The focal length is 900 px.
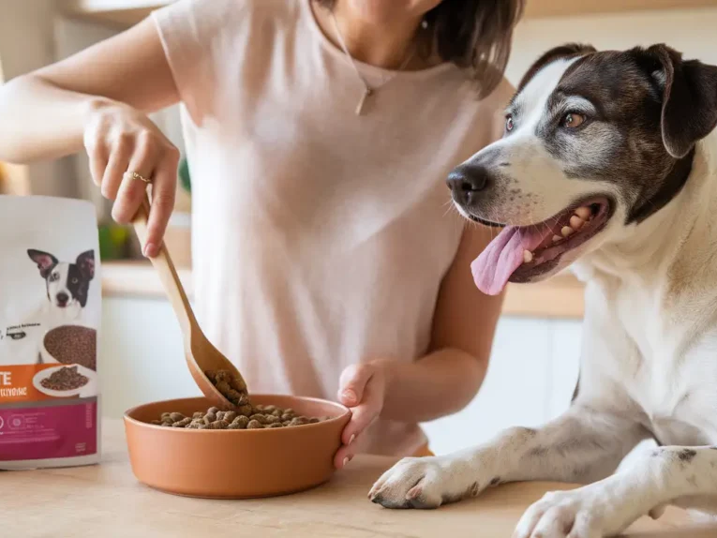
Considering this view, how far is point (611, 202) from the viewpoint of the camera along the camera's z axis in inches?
45.3

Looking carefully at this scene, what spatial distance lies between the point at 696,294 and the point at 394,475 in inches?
17.6

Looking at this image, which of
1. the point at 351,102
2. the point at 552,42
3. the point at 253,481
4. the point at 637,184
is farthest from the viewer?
the point at 552,42

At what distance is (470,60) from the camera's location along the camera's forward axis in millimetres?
1540

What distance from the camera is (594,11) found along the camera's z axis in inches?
117

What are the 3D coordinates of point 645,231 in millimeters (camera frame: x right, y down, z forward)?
(366, -47, 1139)

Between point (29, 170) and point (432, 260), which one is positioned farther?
point (29, 170)

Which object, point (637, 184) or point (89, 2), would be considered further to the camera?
point (89, 2)

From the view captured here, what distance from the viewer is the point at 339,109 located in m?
1.52

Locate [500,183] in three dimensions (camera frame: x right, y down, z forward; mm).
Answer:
(180, -108, 1128)

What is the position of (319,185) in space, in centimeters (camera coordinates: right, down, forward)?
(-7, -14, 151)

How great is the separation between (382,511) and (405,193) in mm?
689

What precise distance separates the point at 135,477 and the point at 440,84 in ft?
2.80

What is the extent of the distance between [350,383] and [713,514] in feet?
1.48

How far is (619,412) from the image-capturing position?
124 cm

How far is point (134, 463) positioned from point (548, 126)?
2.28 feet

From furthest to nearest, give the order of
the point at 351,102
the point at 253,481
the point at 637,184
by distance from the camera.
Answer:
the point at 351,102 → the point at 637,184 → the point at 253,481

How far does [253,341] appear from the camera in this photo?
5.07 ft

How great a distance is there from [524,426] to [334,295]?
1.51 ft

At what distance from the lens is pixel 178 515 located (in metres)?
0.89

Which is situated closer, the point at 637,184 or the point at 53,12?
the point at 637,184

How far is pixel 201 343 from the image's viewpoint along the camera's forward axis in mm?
1107

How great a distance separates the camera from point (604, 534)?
2.84 ft
